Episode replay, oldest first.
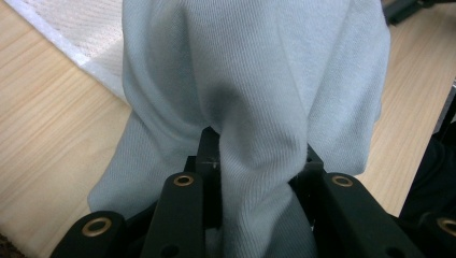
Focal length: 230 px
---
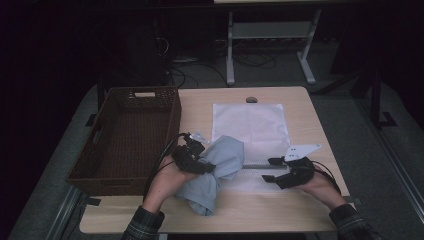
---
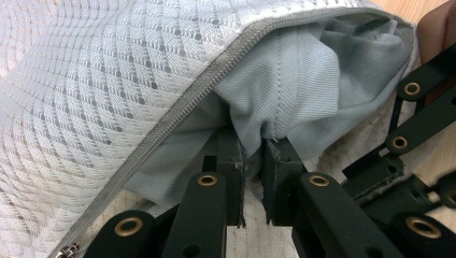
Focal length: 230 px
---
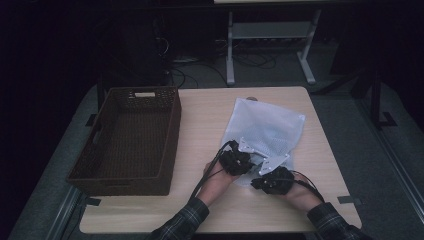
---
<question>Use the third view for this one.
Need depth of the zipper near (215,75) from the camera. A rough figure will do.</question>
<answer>The picture puts the zipper near (215,75) at a depth of 7 centimetres.</answer>
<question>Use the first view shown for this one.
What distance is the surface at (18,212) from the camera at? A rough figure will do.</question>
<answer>The scene depth at the surface at (18,212) is 17 centimetres.</answer>
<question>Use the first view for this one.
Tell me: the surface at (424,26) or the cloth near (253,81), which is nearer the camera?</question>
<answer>Between the surface at (424,26) and the cloth near (253,81), the one that comes first in depth is the cloth near (253,81).</answer>
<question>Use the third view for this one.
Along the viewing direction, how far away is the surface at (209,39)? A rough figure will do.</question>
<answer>The estimated depth of the surface at (209,39) from the camera is 7 centimetres.</answer>
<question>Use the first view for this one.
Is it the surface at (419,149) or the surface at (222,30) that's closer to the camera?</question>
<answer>Out of the surface at (419,149) and the surface at (222,30), closest to the camera is the surface at (222,30).</answer>
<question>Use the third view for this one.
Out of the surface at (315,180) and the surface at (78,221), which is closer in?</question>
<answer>The surface at (315,180) and the surface at (78,221) differ in depth, and the closer of them is the surface at (315,180).</answer>
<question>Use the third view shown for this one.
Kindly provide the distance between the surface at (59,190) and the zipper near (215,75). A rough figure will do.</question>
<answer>The estimated distance from the zipper near (215,75) to the surface at (59,190) is 8 centimetres.</answer>
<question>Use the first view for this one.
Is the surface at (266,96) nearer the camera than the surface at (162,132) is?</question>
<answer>yes</answer>
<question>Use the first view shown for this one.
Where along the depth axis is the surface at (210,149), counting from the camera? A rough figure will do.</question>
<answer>The estimated depth of the surface at (210,149) from the camera is 9 centimetres.</answer>
